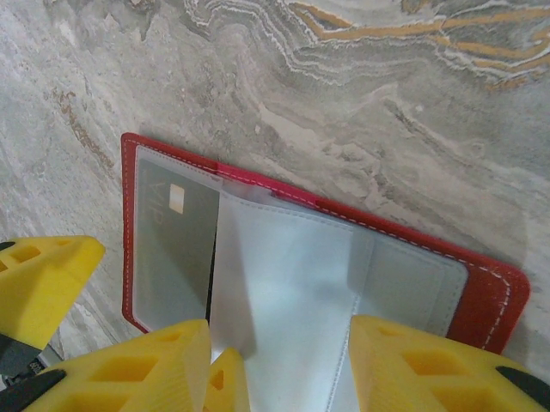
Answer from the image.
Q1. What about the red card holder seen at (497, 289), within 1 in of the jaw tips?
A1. no

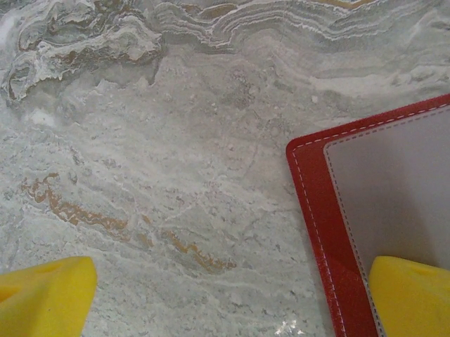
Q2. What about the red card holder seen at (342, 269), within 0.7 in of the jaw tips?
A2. no

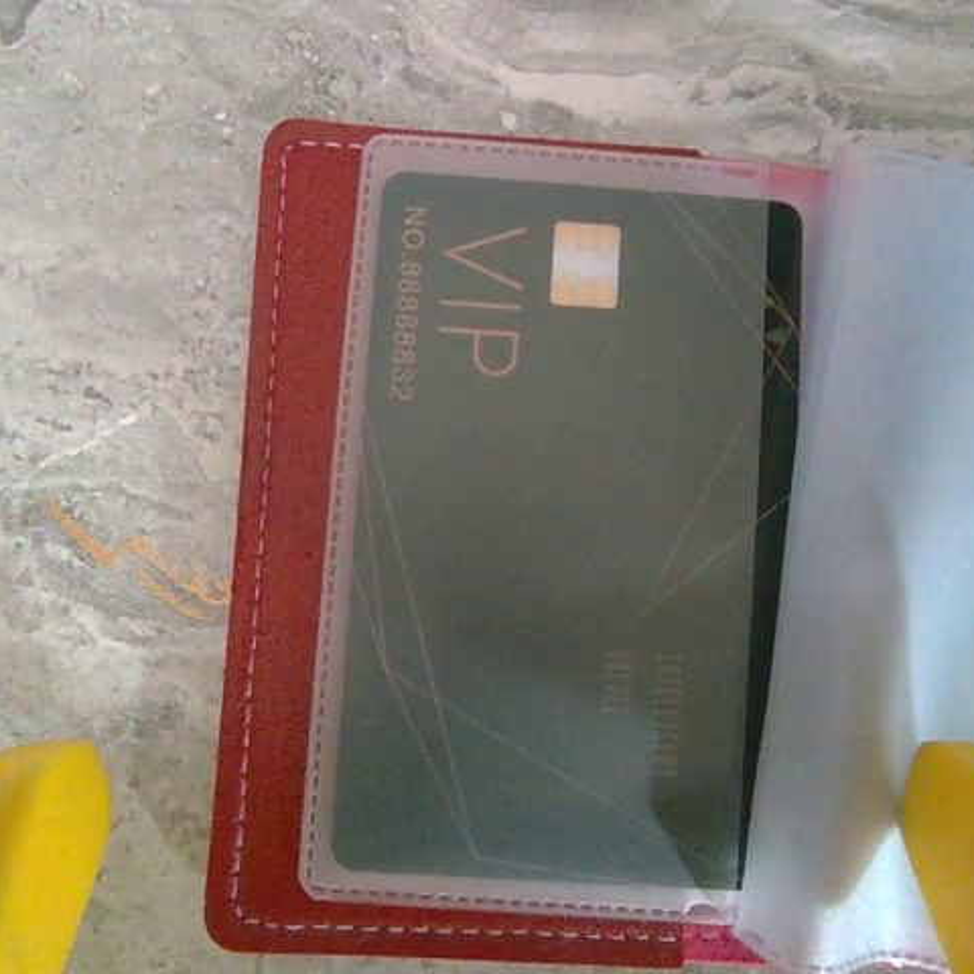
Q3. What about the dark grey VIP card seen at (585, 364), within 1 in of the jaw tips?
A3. no

